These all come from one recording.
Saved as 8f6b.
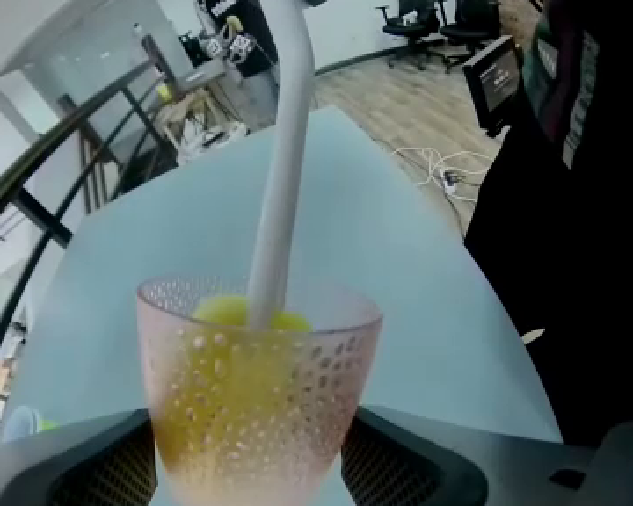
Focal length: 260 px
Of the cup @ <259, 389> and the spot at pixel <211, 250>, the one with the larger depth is the spot at pixel <211, 250>.
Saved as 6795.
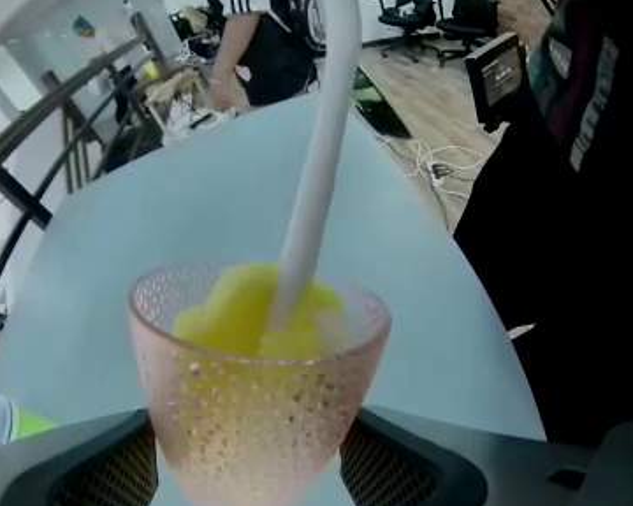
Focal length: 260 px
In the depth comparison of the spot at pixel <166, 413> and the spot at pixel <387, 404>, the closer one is the spot at pixel <166, 413>.
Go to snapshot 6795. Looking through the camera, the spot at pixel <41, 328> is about 28.9cm away.
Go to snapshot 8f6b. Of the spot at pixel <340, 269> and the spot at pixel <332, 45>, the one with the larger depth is the spot at pixel <332, 45>.
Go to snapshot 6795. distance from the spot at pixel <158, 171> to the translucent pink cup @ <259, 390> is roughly 62.2cm
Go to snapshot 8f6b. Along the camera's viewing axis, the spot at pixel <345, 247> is 34.5cm out.
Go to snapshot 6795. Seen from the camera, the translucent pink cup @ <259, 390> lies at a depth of 4.8cm.
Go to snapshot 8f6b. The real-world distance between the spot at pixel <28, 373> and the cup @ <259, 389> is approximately 60.2cm.
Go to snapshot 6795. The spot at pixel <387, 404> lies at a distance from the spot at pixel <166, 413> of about 20.7cm.
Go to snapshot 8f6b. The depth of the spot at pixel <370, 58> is 373.9cm.
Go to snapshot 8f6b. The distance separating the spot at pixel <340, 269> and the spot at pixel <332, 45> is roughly 441.7cm.
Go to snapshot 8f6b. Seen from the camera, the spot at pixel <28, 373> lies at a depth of 28.1cm.
